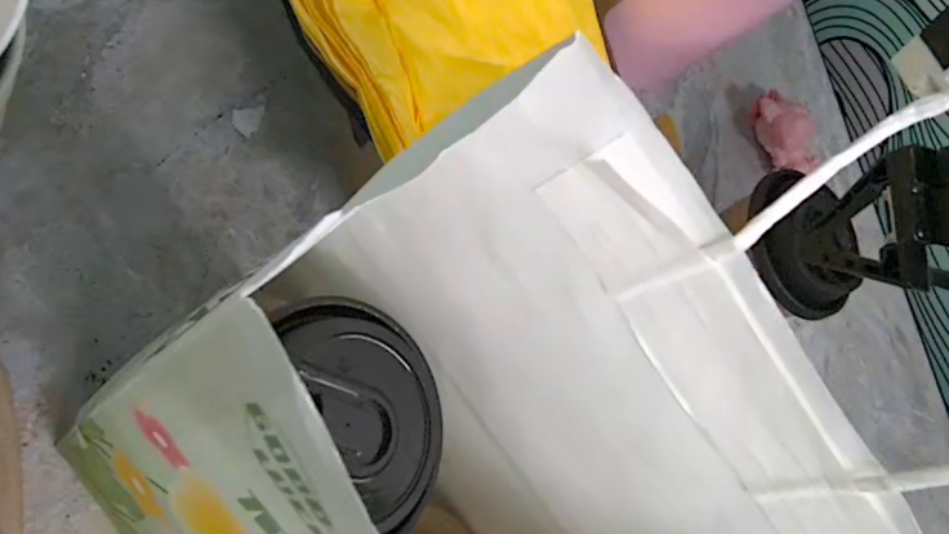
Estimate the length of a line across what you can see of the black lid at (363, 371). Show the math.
Real size: about 7.5 cm
Opposite edges: (327, 301), (429, 498)
Apparent size = sqrt((429 - 327)^2 + (498 - 301)^2) = 222 px
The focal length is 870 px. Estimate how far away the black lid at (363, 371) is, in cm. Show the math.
Depth = focal length * real size / apparent size = 870 * 7.5 / 222 = 29.4 cm
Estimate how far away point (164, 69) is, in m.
0.439
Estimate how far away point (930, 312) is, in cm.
82.7
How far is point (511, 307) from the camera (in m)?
0.291
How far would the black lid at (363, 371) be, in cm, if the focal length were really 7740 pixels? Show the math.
Depth = focal length * real size / apparent size = 7740 * 7.5 / 222 = 261.5 cm
